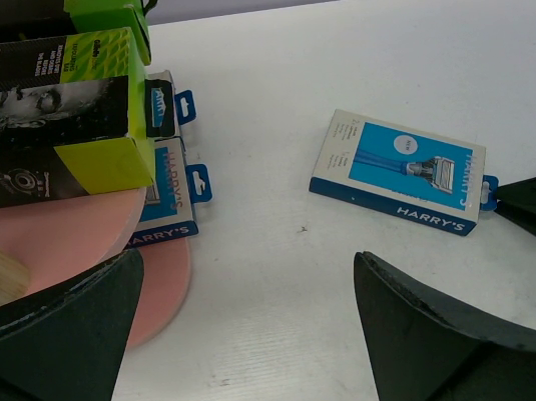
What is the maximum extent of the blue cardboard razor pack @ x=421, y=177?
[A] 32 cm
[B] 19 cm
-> B
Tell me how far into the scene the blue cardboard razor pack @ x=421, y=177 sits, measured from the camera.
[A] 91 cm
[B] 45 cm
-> B
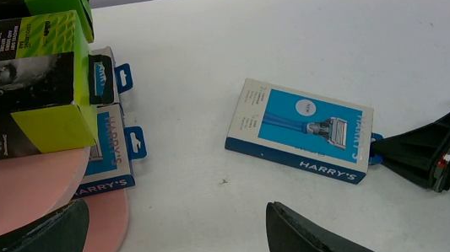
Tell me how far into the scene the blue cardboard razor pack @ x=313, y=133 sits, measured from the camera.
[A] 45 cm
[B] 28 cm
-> A
